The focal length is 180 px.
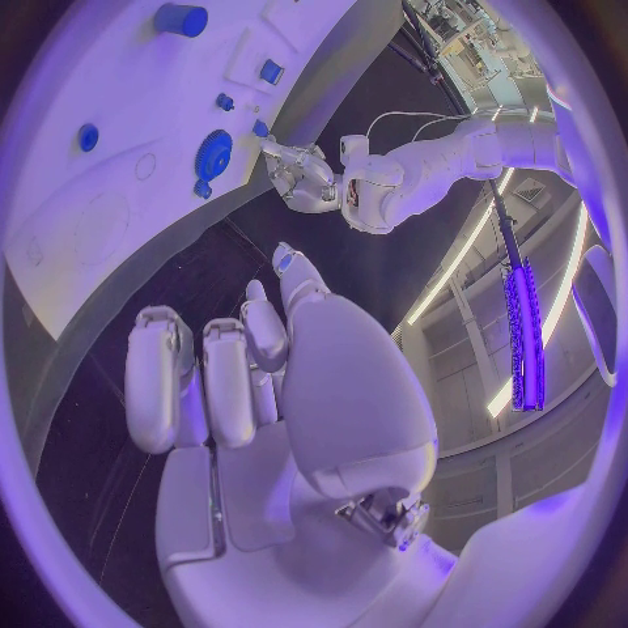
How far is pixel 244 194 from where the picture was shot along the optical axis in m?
0.374

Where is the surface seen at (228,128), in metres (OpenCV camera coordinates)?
(-0.107, -0.199, 0.174)

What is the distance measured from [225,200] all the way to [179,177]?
16.7 centimetres

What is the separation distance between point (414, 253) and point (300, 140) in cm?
95.7

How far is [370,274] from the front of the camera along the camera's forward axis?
110.8 centimetres

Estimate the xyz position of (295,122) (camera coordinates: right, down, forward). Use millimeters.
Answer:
(-30, -362, 324)

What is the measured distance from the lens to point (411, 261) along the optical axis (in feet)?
3.491

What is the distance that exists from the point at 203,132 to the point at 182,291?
65.6cm

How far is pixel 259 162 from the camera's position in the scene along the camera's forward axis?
0.330 meters

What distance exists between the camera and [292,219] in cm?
93.6

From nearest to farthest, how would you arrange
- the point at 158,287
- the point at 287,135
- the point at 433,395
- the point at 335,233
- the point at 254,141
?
the point at 254,141, the point at 287,135, the point at 158,287, the point at 335,233, the point at 433,395

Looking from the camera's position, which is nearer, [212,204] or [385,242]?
[212,204]

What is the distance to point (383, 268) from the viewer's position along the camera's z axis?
3.583 feet

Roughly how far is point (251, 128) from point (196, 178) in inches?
4.49

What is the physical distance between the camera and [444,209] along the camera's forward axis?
35.45 inches

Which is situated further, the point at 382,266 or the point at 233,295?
the point at 382,266

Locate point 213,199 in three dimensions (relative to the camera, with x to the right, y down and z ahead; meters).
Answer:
(-0.170, -0.166, 0.269)

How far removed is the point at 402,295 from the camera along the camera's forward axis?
1.181 metres

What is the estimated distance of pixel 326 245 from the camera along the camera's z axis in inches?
40.08

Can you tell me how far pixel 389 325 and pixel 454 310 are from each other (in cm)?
199.1

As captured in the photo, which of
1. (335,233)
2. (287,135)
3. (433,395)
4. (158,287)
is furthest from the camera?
(433,395)

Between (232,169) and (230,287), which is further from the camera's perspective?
(230,287)

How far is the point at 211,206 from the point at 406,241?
1116 mm
